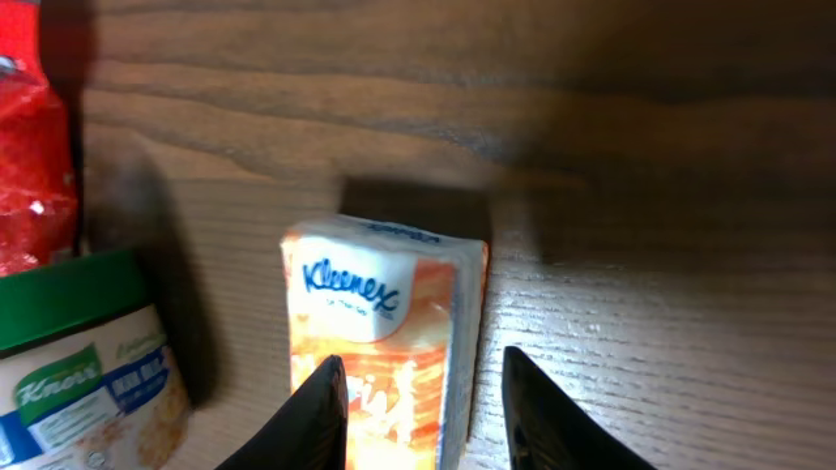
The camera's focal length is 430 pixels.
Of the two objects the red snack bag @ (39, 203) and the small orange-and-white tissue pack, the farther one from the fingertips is the red snack bag.
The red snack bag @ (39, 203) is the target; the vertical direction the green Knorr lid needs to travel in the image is up.
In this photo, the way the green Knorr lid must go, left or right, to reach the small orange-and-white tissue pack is right.
